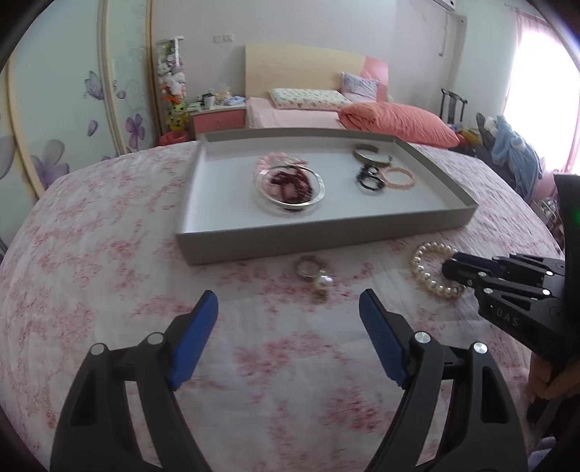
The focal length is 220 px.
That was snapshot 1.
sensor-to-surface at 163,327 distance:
13 cm
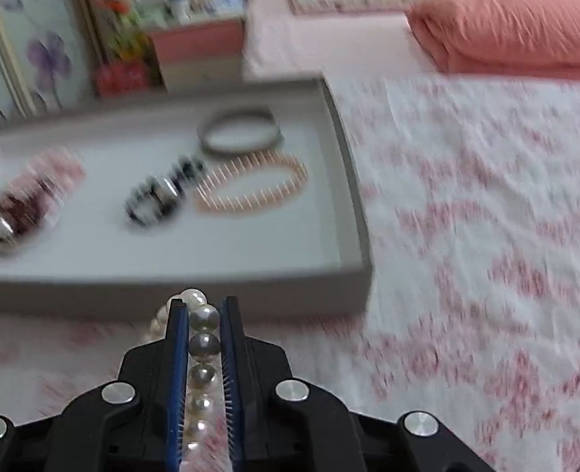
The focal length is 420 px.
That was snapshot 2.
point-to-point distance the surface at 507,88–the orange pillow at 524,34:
76 cm
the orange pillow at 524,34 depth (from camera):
88 cm
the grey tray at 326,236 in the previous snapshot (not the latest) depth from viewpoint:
17 cm
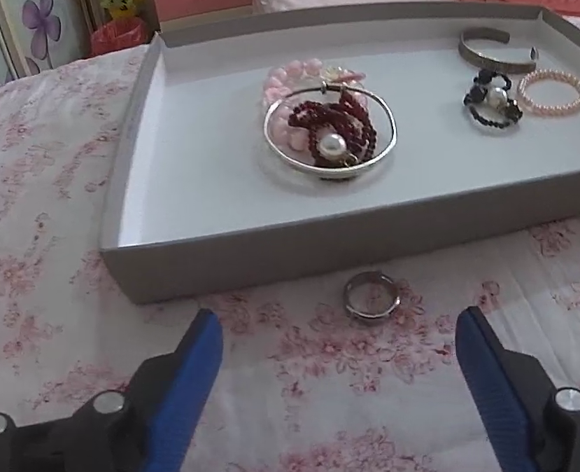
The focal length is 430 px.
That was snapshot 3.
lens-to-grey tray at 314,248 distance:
16 cm
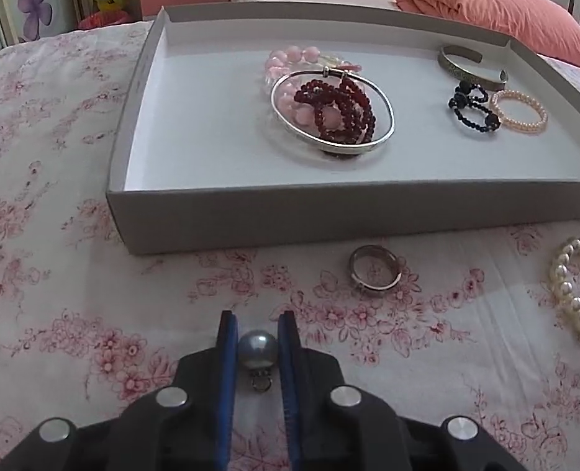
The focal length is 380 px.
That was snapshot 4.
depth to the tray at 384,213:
14 cm
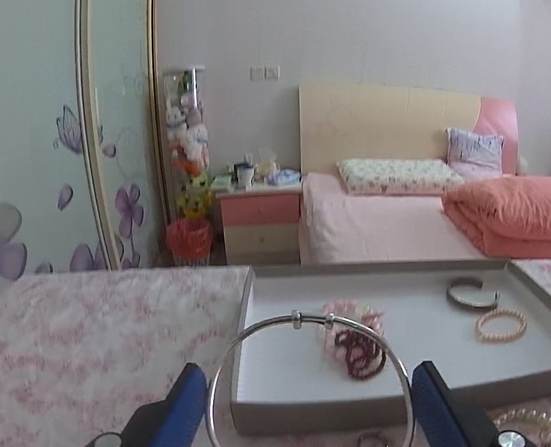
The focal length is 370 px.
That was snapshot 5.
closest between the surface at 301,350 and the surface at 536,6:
the surface at 301,350
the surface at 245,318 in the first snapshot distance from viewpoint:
14 cm
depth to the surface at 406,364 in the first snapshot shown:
6 cm
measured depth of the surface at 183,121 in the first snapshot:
161 cm
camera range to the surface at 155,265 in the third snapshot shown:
15 cm
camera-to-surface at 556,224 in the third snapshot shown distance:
17 cm
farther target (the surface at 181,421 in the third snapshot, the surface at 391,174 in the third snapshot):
the surface at 391,174 in the third snapshot
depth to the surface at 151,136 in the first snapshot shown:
158 cm
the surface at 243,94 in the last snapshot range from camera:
217 cm
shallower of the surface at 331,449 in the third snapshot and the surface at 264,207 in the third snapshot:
the surface at 331,449 in the third snapshot
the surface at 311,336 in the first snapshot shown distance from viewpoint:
13 cm
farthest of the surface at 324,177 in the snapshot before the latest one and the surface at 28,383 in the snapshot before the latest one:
the surface at 324,177 in the snapshot before the latest one
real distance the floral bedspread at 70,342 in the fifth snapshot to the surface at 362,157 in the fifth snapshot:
207 cm
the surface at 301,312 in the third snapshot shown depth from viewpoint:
16 cm
